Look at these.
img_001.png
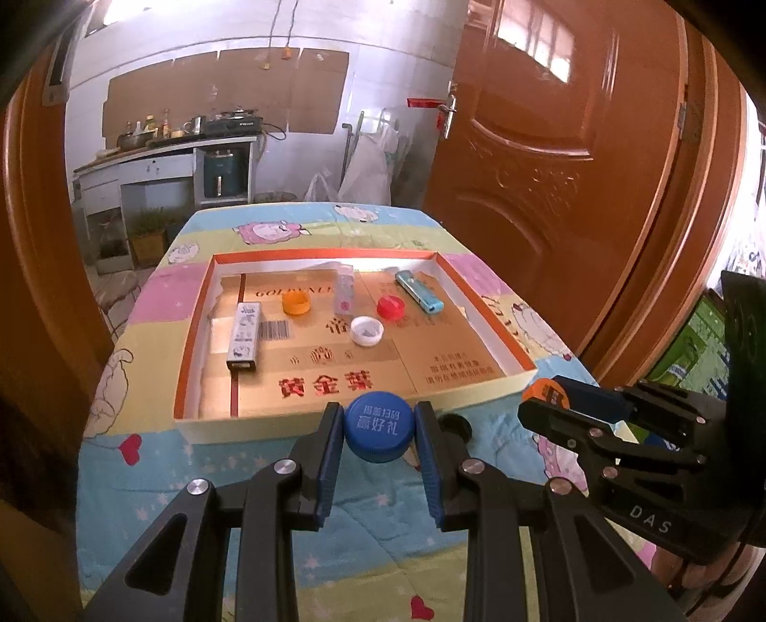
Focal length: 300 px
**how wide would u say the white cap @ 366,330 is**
Maybe 32 millimetres.

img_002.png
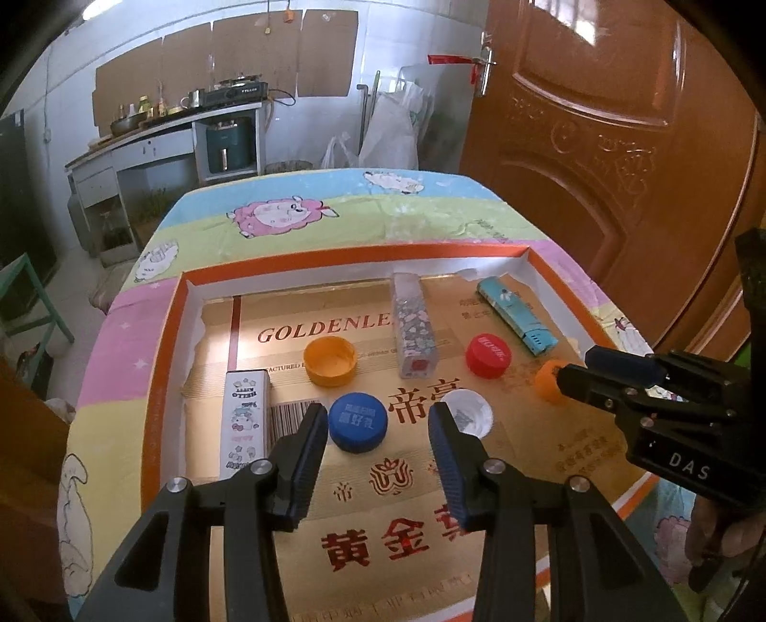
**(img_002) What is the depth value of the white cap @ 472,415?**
It's 146 millimetres away.

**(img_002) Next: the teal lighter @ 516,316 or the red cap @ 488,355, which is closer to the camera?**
That would be the red cap.

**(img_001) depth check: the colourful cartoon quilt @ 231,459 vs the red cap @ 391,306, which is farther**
The red cap, I'd say.

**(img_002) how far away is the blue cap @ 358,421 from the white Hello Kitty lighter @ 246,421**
~55 millimetres

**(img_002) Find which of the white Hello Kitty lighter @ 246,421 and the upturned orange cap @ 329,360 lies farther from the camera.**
It's the upturned orange cap.

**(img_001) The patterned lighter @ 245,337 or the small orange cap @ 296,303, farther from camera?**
The small orange cap, I'd say.

